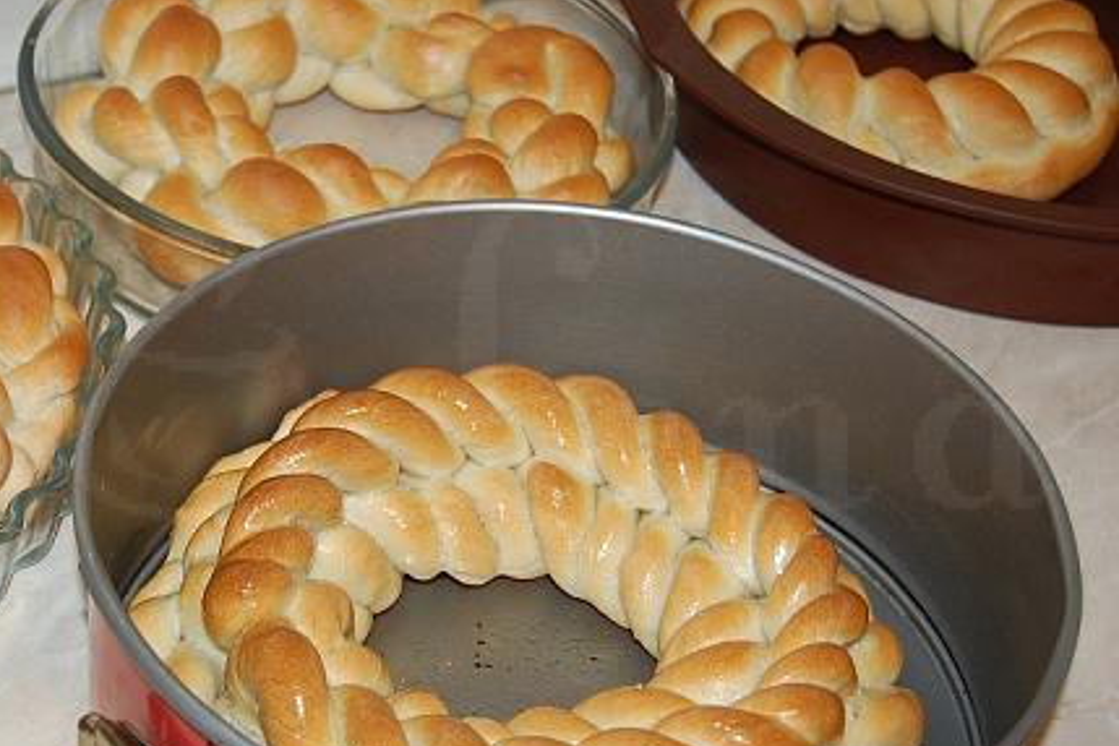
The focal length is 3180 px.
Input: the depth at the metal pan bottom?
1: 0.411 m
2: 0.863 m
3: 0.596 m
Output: 2
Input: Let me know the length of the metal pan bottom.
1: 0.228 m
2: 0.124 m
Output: 1
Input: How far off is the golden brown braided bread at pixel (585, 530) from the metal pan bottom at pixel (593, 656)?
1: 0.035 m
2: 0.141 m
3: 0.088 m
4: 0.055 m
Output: 1
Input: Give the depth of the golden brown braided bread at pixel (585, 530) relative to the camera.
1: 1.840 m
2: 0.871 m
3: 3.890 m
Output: 2
